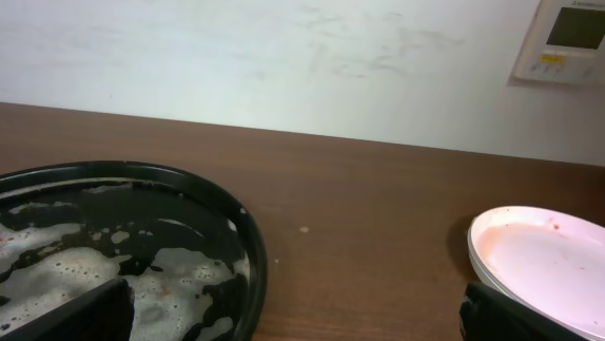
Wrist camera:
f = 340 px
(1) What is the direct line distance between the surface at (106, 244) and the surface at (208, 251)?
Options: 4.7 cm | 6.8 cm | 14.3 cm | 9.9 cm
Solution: 9.9 cm
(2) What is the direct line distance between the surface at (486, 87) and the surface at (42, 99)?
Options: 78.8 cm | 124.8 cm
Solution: 78.8 cm
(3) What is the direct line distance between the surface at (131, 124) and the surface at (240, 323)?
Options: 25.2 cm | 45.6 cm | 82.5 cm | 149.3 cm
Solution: 45.6 cm
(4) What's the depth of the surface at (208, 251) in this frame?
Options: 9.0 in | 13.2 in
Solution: 13.2 in
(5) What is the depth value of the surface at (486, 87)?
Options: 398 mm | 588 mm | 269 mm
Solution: 588 mm
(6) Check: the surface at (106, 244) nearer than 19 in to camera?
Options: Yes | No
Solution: Yes
